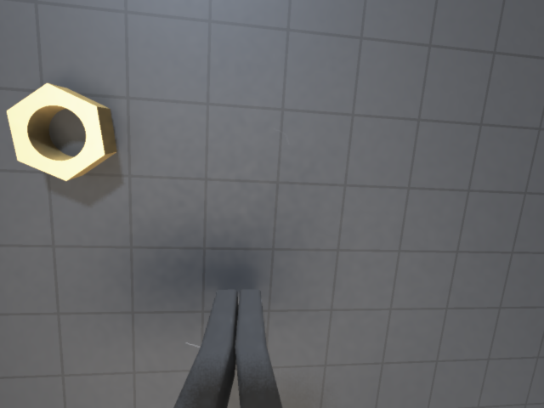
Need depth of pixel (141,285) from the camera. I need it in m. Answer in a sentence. Pixel (141,285) sits 0.134 m from the camera.
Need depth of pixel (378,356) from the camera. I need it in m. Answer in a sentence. Pixel (378,356) sits 0.157 m from the camera.
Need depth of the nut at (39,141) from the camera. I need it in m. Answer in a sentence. The nut at (39,141) sits 0.111 m from the camera.
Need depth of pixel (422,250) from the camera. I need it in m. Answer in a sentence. Pixel (422,250) sits 0.148 m from the camera.
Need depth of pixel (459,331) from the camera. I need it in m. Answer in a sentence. Pixel (459,331) sits 0.160 m from the camera.
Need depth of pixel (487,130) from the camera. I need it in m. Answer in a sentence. Pixel (487,130) sits 0.140 m from the camera.
